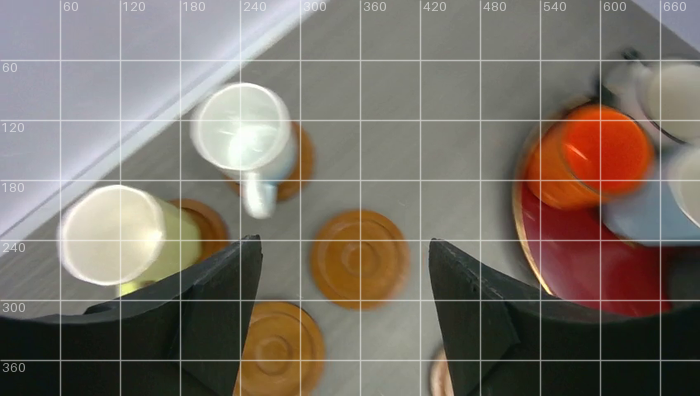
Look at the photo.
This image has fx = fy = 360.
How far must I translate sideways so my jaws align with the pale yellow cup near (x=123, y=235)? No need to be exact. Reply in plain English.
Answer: Roughly 20cm left.
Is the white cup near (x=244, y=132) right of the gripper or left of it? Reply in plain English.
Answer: Left, as far as I can tell.
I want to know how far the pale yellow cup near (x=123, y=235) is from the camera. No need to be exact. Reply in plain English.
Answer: 32cm.
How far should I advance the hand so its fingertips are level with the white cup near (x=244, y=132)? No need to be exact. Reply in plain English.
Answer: Around 22cm forward.
